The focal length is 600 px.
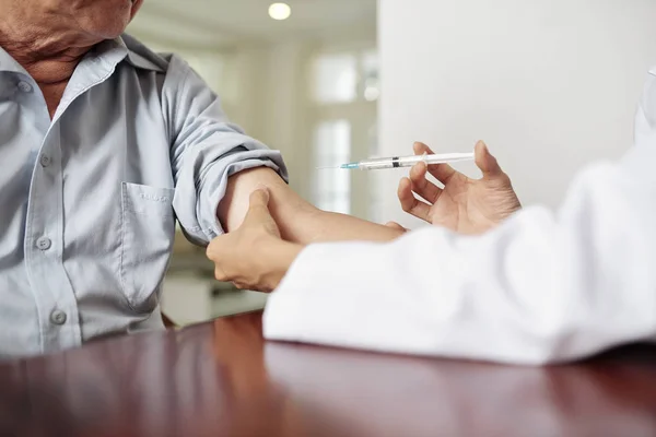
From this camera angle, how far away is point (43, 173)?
0.91m

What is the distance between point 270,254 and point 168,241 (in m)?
0.40

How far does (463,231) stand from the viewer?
3.33ft

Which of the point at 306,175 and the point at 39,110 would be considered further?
the point at 306,175

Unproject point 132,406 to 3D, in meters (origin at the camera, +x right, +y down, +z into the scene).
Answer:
(-0.12, 0.12, 0.38)

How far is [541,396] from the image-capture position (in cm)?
37

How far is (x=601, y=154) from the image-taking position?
4.07ft

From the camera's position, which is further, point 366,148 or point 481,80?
point 366,148

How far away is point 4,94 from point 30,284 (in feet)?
0.99

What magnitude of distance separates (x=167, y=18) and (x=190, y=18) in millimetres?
161

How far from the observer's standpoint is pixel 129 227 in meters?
0.98

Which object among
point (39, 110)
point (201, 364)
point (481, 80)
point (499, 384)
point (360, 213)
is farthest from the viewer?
point (360, 213)

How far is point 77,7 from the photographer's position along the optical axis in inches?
35.2

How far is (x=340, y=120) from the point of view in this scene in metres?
4.37

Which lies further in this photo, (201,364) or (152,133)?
(152,133)

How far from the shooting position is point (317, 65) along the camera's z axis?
4461mm

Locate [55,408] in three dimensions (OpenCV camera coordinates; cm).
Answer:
(-17, 12, 38)

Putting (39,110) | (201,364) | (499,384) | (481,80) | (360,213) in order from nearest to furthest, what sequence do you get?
(499,384) < (201,364) < (39,110) < (481,80) < (360,213)

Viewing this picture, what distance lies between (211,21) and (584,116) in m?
3.51

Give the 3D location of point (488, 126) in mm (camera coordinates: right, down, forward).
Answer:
(359, -207, 1335)

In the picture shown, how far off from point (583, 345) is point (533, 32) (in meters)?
1.02

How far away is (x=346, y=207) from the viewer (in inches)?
168

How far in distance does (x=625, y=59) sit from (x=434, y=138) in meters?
0.43
